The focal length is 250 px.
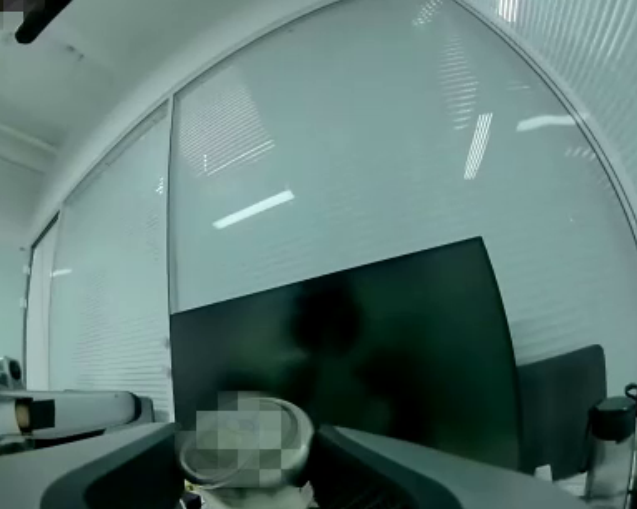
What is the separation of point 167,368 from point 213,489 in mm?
730

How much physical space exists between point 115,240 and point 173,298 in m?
0.52

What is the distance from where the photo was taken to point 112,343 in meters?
0.71

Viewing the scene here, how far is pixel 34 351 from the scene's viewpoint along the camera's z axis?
0.99 m

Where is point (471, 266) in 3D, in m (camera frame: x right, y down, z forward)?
(0.226, 0.012, 0.363)

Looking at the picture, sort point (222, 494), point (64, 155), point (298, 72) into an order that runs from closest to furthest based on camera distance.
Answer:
point (222, 494) < point (298, 72) < point (64, 155)

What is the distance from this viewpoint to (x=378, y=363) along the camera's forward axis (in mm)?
347

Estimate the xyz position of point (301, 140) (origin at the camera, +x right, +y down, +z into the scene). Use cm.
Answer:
(-3.7, -32.3, 70.8)

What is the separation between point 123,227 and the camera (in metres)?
0.88

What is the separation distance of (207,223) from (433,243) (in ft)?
2.00

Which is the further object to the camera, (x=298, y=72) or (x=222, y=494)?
(x=298, y=72)

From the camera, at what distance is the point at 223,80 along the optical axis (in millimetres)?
944

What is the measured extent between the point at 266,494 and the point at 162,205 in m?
0.99

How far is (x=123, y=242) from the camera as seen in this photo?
0.85 meters

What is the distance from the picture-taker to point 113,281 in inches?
31.54

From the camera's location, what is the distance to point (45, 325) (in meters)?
0.96

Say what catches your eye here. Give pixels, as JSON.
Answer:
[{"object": "bottle", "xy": [609, 459]}]

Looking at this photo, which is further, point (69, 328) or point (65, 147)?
point (65, 147)
